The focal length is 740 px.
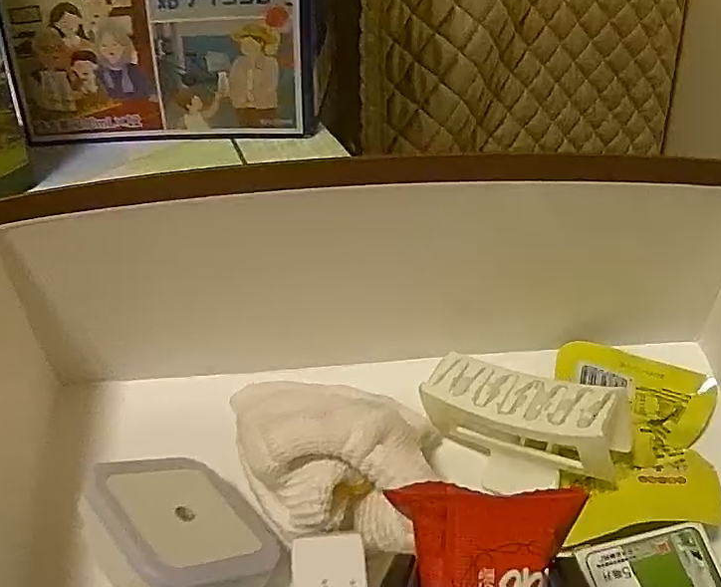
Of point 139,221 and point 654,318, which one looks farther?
point 654,318

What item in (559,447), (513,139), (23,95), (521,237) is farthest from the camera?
(513,139)

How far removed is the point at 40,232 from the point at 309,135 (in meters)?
0.258

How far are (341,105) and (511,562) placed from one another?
53.6 cm

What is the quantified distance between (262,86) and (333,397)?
26.4 centimetres

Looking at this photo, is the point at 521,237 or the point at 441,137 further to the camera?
the point at 441,137

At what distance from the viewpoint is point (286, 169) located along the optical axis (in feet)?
0.955

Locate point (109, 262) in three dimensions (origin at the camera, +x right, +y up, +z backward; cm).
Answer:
(-10.9, 1.5, -30.9)

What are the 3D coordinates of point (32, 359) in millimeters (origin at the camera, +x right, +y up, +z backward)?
(-155, -26, -324)

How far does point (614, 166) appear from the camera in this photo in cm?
29.4

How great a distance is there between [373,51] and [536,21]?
6.83 inches

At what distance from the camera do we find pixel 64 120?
512 mm

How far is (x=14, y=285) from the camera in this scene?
30.9cm

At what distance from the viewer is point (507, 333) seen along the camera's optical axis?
35.6 cm

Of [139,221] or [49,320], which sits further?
[49,320]

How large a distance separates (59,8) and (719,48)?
2.159ft

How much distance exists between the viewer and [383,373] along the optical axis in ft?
1.184

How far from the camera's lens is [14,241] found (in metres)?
0.295

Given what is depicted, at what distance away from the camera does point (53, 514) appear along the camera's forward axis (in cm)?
30.6

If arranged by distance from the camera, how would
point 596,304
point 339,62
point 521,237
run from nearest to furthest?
point 521,237
point 596,304
point 339,62

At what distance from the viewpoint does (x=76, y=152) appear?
1.698 ft

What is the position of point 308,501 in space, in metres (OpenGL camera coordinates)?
(-0.020, -0.075, -0.266)

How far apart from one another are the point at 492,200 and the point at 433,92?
0.364 m
